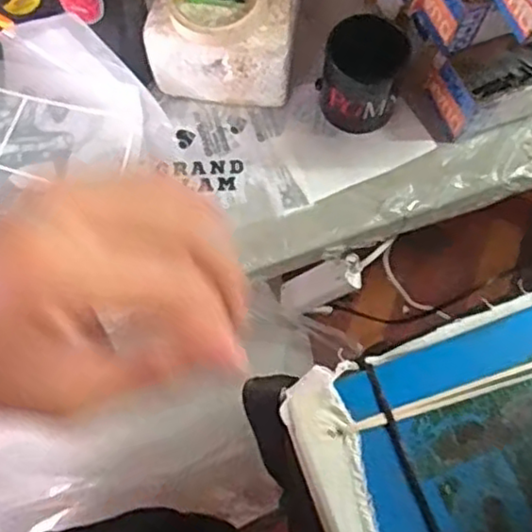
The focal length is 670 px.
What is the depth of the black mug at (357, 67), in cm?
67.0
